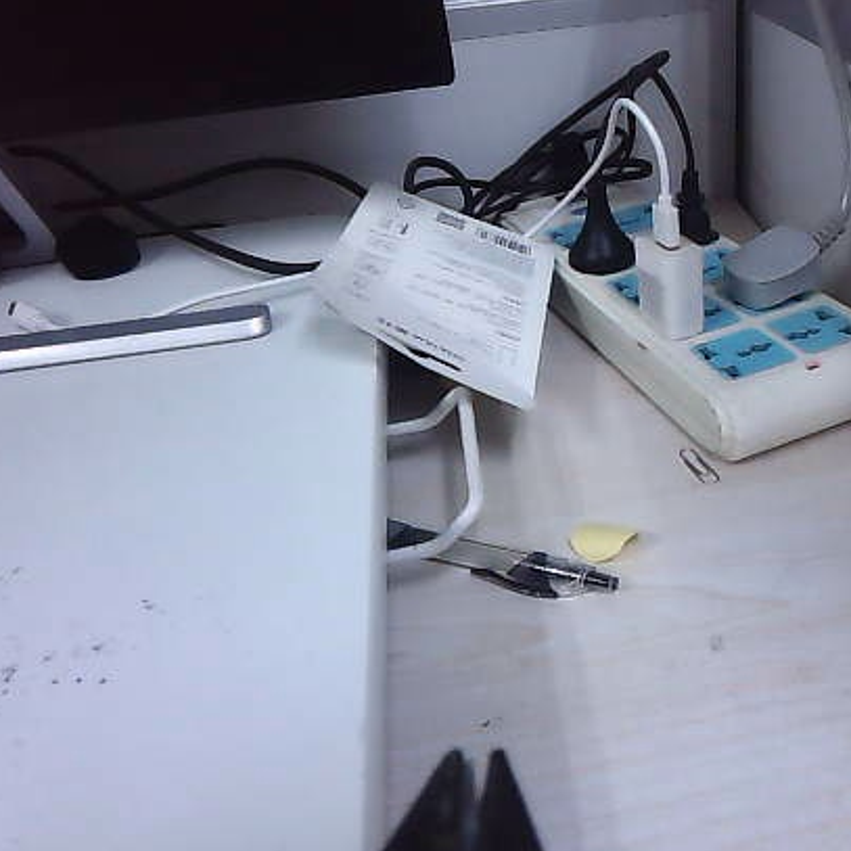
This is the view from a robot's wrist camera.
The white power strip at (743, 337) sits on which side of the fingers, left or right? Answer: Looks like right.
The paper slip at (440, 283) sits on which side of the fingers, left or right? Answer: Looks like left.
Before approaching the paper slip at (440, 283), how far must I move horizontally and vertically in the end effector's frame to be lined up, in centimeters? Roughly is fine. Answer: Shift 6 cm left and 10 cm down.
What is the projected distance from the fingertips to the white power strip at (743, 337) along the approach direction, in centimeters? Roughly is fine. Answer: Roughly 34 cm.
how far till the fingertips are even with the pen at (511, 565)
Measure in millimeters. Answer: About 230 mm along the axis.
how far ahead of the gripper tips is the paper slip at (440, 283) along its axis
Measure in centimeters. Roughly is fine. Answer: Roughly 33 cm ahead of the tips.
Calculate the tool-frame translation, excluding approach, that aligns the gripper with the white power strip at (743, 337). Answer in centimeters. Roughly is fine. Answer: Move 9 cm right and 13 cm down.
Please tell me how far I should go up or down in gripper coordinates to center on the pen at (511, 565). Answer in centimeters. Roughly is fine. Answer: It's 18 cm down.
